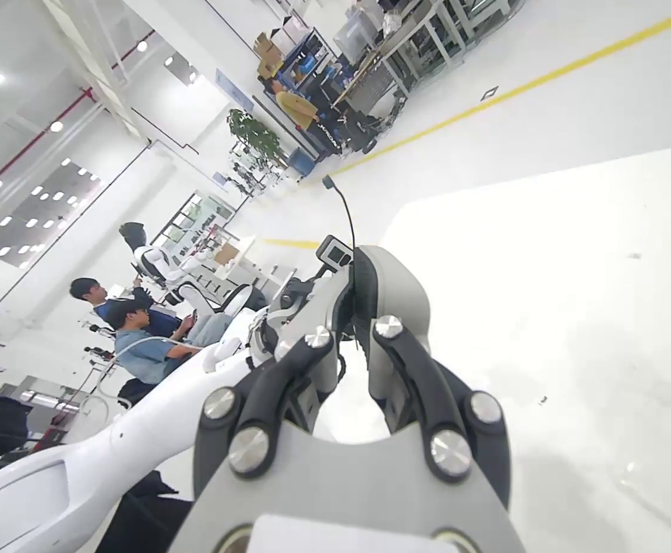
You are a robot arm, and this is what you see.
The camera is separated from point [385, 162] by 298.0 centimeters.
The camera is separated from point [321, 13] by 445.8 centimeters.
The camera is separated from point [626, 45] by 129.6 centimeters.
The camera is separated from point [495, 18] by 279.2 centimeters.
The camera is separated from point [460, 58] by 302.6 centimeters.
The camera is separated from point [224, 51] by 445.1 centimeters.
